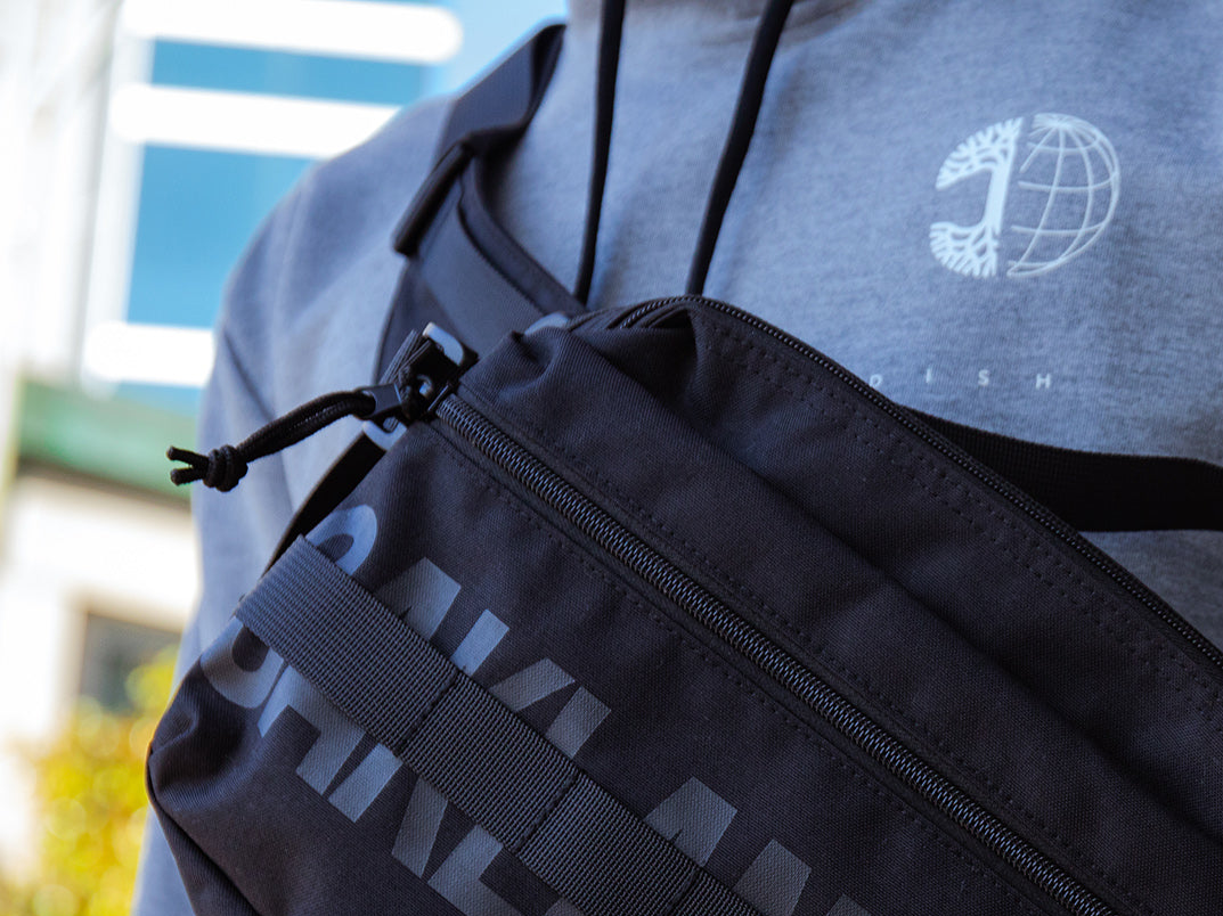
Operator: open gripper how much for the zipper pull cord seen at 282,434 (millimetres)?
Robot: 7
